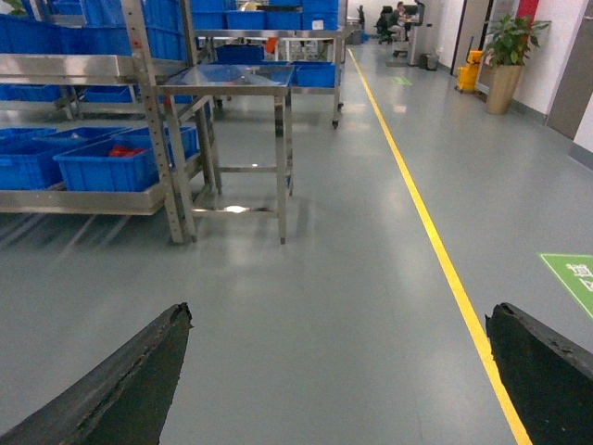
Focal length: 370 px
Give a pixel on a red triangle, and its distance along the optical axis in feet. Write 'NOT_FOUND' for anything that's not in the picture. NOT_FOUND
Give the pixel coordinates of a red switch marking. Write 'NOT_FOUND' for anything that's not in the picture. NOT_FOUND
